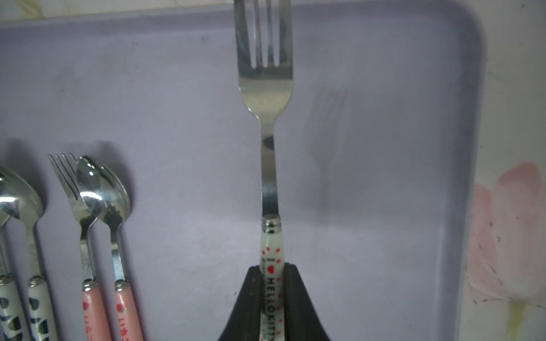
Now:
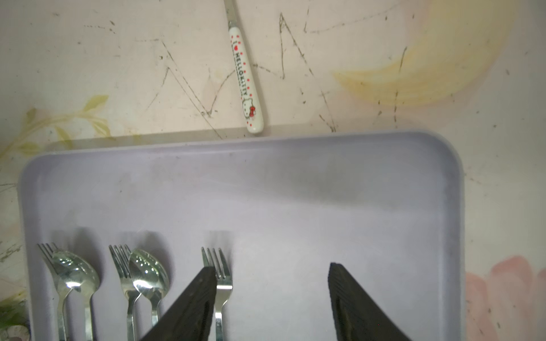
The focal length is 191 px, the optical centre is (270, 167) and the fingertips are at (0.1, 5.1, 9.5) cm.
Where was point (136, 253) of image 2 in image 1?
[83, 160]
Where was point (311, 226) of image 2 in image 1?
[300, 130]
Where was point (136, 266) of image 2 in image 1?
[85, 177]
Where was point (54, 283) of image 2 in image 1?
out of view
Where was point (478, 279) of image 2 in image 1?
[482, 190]
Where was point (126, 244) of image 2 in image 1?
[70, 152]
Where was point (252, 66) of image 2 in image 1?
out of view
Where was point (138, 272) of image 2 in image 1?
[87, 184]
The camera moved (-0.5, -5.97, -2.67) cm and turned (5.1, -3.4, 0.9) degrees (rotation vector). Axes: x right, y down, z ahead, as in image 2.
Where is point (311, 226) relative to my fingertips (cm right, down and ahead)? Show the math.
In image 1: (300, 130)
Lens distortion: small, but non-square pixels can throw off triangulation
Depth: about 16.5 cm
Right of the camera: about 3.6 cm
Down from the camera: about 4.7 cm
From the fingertips = (right, down, depth) - fingertips = (3.6, 4.7, 16.5) - (0.1, 5.1, 9.5) = (3.5, -0.4, 7.0) cm
Between the fingers? no
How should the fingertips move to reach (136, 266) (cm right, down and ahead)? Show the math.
In image 1: (85, 177)
Lens distortion: small, but non-square pixels can throw off triangulation
Depth: about 16.9 cm
Right of the camera: about -11.8 cm
Down from the camera: about 8.2 cm
From the fingertips = (right, down, depth) - fingertips = (-11.8, 8.2, 16.9) - (0.1, 5.1, 9.5) = (-11.9, 3.1, 7.4) cm
Between the fingers? no
